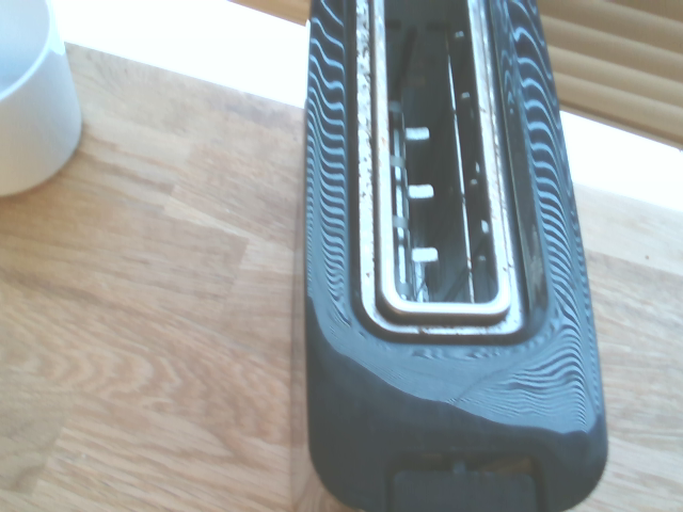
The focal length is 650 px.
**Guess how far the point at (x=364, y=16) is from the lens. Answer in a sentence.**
Its depth is about 23.1 centimetres.

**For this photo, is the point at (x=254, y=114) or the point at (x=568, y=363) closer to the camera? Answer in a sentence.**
The point at (x=568, y=363) is in front.

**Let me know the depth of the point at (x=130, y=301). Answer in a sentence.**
I'd estimate 33.2 centimetres.

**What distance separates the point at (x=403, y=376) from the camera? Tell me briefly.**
Close to 17.4 centimetres.

